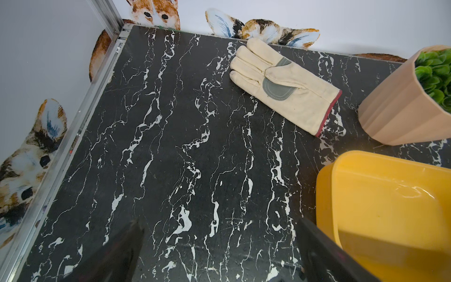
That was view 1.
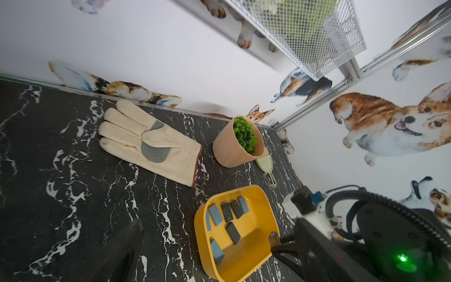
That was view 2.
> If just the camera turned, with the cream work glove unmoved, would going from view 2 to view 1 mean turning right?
No
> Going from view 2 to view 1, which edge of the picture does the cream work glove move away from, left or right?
Left
